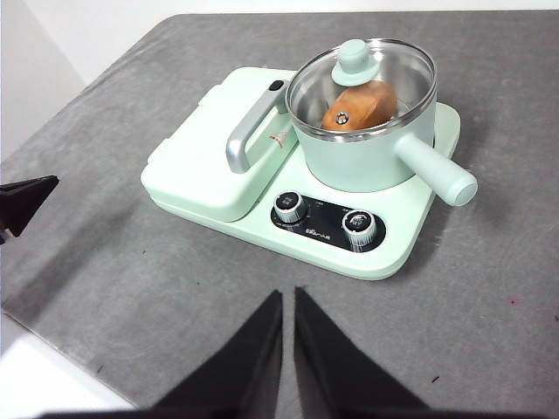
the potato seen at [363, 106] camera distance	40.3 cm.
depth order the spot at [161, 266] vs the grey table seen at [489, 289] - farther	The spot at [161, 266].
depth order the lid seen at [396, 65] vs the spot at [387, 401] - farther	The lid seen at [396, 65].
